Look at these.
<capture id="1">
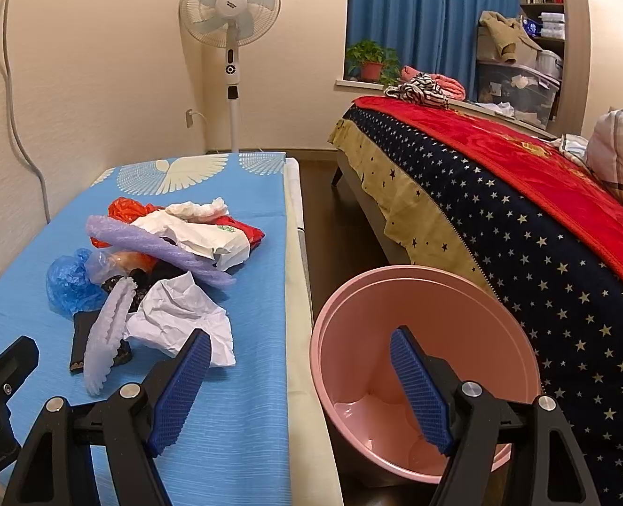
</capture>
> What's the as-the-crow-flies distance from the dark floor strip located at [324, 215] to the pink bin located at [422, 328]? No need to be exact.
Straight-line distance, the dark floor strip located at [324, 215] to the pink bin located at [422, 328]: 88 cm.
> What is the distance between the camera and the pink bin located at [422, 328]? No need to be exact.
From the viewpoint of this photo, the pink bin located at [422, 328] is 35 cm away.
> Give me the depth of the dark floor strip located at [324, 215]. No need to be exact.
Relative to the camera, the dark floor strip located at [324, 215] sits at a depth of 119 cm.
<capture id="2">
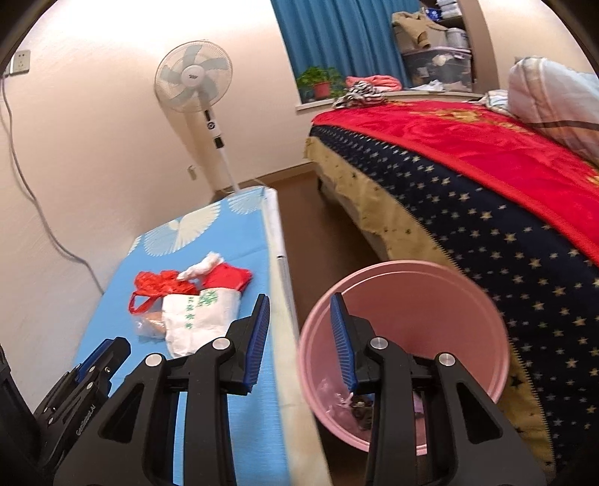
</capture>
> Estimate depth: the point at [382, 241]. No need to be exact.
The distance between the camera and the point at [382, 241] comes out to 53 cm.
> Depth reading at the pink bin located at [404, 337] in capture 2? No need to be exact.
The pink bin located at [404, 337] in capture 2 lies at roughly 35 cm from the camera.
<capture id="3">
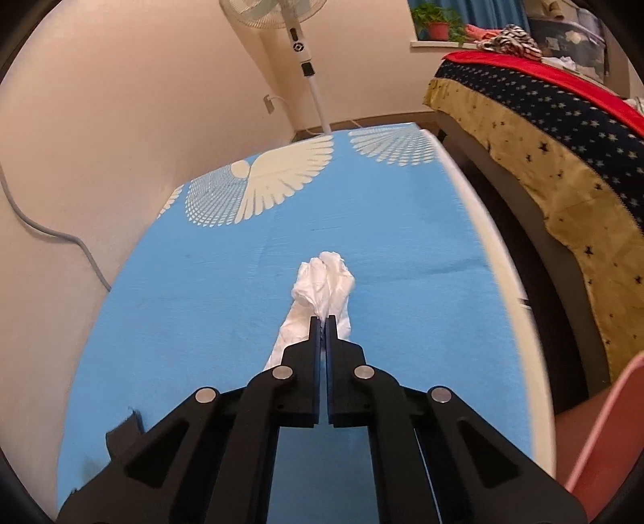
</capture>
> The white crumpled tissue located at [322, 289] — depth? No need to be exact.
Seen from the camera, the white crumpled tissue located at [322, 289] lies at a depth of 14 cm.
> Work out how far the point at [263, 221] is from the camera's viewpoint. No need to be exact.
From the viewpoint of this photo, the point at [263, 221] is 26 cm away.
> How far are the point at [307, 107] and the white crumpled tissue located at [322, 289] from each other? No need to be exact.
The distance from the point at [307, 107] to the white crumpled tissue located at [322, 289] is 132 cm.
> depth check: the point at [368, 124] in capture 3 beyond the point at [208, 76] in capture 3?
Yes
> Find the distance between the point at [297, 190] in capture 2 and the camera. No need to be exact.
The range from the camera to the point at [297, 190] in capture 2 is 146 cm.
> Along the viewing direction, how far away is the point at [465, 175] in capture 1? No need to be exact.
Looking through the camera, the point at [465, 175] in capture 1 is about 37 cm away.
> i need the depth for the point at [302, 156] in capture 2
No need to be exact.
From where the picture was taken, the point at [302, 156] in capture 2 is about 156 cm away.
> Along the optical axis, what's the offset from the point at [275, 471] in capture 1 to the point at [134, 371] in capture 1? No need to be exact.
The point at [134, 371] in capture 1 sits deeper in the scene than the point at [275, 471] in capture 1, by 6 cm.
